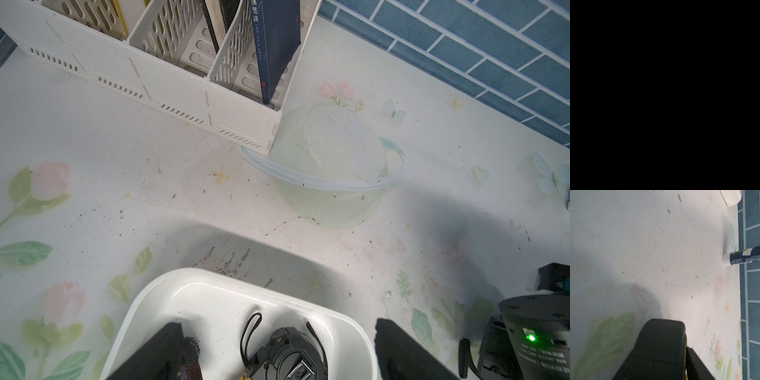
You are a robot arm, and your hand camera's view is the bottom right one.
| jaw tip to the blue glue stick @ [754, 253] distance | 23.7 cm |
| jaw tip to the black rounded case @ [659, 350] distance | 2.3 cm |
